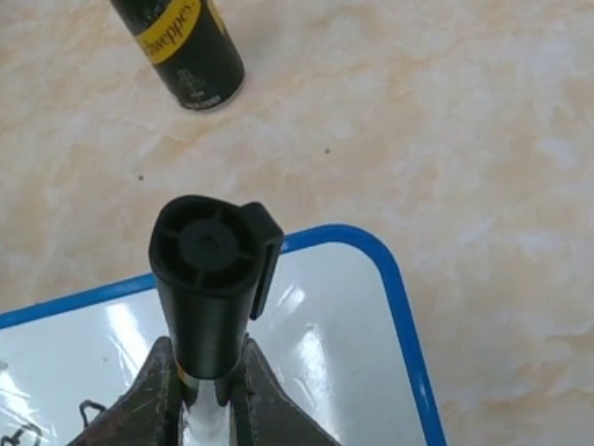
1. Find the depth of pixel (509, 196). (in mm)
362 mm.
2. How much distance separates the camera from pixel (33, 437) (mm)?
240 mm.
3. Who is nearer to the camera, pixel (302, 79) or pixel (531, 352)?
Pixel (531, 352).
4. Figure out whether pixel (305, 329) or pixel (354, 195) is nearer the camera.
Pixel (305, 329).
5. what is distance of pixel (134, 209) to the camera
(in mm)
445 mm.
